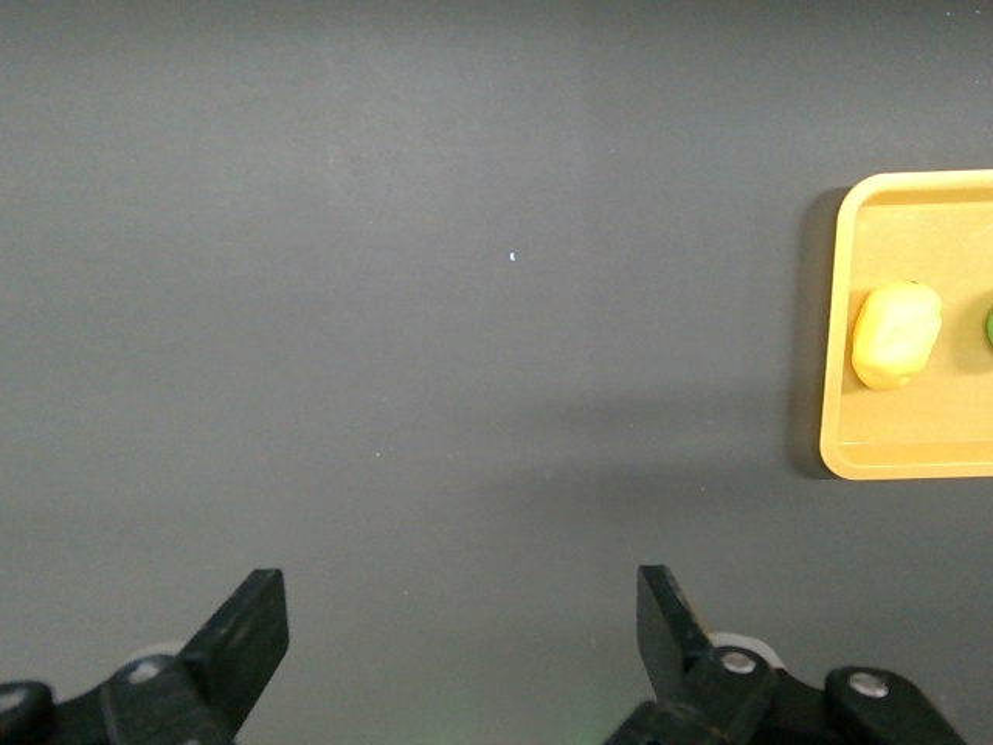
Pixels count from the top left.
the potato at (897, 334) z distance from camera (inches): 19
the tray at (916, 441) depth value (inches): 22
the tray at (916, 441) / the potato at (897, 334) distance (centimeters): 13
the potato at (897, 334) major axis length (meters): 0.09
